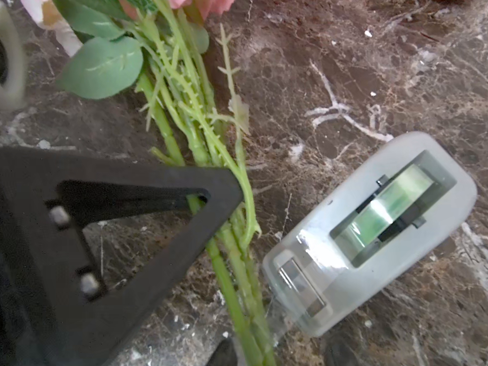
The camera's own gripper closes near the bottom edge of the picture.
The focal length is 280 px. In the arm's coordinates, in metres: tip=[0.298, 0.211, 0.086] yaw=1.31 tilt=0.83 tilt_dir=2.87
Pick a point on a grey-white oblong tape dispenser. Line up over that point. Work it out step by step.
Grey-white oblong tape dispenser: at (407, 198)
Where the gripper would land: (279, 334)
Error right in the image ≈ 0.058 m
Error up in the image ≈ 0.058 m
Image right, in the arm's axes = (cos(yaw), sin(yaw)) = (cos(1.31), sin(1.31)) = (0.258, 0.966)
Image up, in the arm's axes = (-sin(yaw), cos(yaw)) = (-0.966, 0.258)
Move = error right × image right + error up × image up = 0.058 × (0.258, 0.966) + 0.058 × (-0.966, 0.258) = (-0.041, 0.071) m
Goal = tip + move = (0.298, 0.211) + (-0.041, 0.071) = (0.257, 0.282) m
Length of the move = √((-0.041)² + 0.071²) = 0.082 m
Lined up already (within 0.02 m)? 0.082 ≥ 0.02, so no
